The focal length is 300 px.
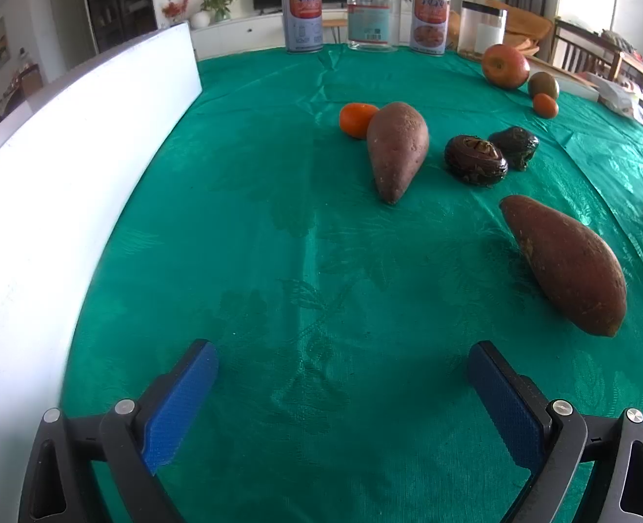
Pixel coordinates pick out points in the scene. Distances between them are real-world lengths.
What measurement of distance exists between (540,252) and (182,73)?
0.355m

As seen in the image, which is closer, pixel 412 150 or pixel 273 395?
pixel 273 395

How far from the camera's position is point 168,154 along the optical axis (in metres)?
0.226

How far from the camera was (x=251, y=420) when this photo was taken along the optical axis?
0.331 feet

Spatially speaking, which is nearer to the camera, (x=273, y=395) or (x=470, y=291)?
(x=273, y=395)

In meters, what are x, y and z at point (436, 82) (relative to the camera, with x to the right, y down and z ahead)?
(0.138, -0.220, 0.303)

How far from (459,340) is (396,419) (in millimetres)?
43

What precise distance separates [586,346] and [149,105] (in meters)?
0.347

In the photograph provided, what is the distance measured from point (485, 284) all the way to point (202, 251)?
14.6 cm

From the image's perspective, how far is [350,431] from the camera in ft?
0.317

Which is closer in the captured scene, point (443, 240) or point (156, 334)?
point (156, 334)

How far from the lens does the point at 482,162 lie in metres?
0.163

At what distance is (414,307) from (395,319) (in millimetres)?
11

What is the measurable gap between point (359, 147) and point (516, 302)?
0.484ft

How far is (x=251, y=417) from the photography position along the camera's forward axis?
10.2 centimetres

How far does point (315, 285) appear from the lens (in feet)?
0.448

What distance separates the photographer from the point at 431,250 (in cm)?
14.4

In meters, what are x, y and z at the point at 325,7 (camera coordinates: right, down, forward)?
(-0.006, -2.273, 2.001)

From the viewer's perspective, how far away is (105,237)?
0.162m

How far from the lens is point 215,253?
152 millimetres

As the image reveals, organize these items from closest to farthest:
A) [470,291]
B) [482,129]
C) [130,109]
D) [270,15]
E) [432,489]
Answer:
[432,489]
[470,291]
[130,109]
[482,129]
[270,15]

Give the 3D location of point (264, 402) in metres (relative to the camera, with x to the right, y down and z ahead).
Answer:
(-0.022, 0.054, 0.105)

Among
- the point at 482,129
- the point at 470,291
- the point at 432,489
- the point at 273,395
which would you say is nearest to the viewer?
the point at 432,489
